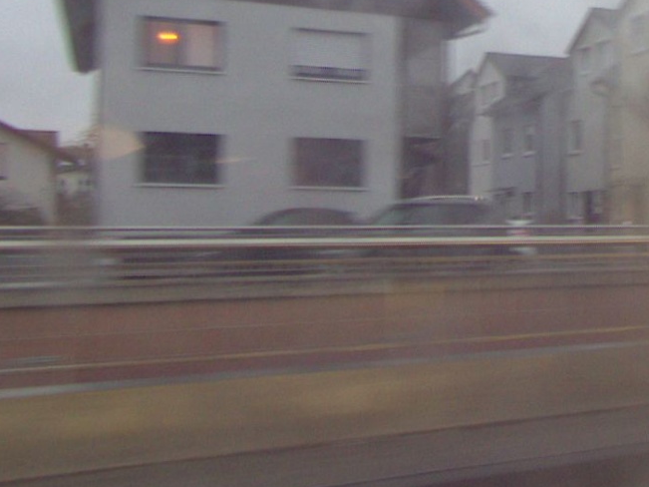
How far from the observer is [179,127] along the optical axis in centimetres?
2531

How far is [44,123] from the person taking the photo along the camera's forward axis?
61.5 meters

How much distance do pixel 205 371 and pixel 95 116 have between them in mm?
12522

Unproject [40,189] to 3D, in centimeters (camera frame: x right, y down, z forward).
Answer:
(-1476, -289, 5635)

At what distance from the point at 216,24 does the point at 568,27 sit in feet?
60.7

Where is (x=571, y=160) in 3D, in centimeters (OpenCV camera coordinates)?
(1011, -326, 3917)

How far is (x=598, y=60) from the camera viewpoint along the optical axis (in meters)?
37.1

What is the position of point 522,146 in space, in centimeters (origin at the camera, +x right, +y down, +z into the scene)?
(865, -406, 4194)

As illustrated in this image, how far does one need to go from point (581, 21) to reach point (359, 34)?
15.5 metres

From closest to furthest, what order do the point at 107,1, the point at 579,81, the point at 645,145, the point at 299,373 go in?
the point at 299,373
the point at 107,1
the point at 645,145
the point at 579,81

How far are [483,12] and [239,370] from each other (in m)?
15.6

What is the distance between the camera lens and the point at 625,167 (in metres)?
32.6

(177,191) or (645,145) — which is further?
(645,145)

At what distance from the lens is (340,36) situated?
26.0 m

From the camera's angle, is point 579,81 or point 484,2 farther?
point 579,81

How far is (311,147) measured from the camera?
26.1 meters

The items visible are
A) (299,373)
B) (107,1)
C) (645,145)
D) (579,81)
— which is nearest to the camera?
(299,373)

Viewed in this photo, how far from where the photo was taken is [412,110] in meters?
26.4

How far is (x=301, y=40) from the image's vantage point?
2583 centimetres

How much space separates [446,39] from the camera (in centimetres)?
2647

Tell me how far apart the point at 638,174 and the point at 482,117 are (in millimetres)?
18624

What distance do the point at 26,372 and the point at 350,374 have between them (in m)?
4.21

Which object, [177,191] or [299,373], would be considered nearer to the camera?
[299,373]
